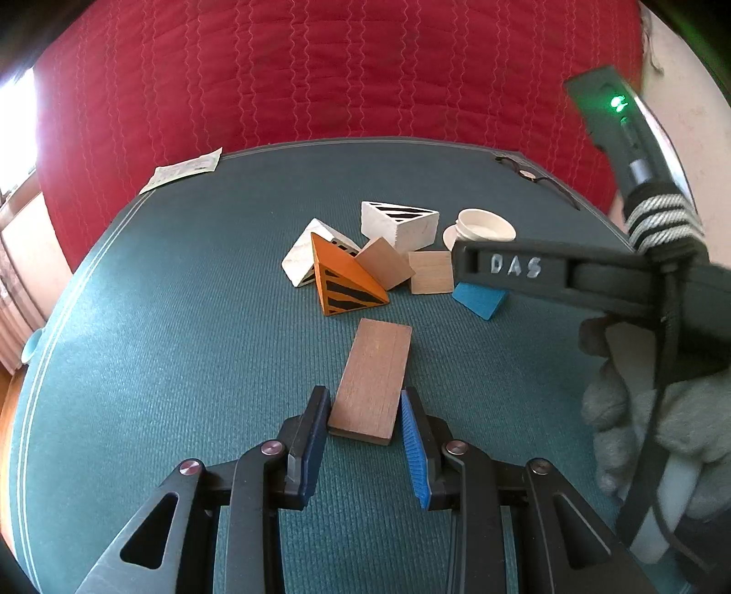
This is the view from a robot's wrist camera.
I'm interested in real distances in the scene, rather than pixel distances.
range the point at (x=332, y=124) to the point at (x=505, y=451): 54.8 cm
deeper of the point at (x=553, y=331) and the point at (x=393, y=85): The point at (x=393, y=85)
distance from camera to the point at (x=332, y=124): 43.0 cm
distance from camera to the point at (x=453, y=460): 7.1 cm
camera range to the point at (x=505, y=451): 11.3 cm
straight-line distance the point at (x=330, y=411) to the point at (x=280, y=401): 2.8 cm
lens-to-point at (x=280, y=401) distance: 12.8 cm
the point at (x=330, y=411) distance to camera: 11.6 cm
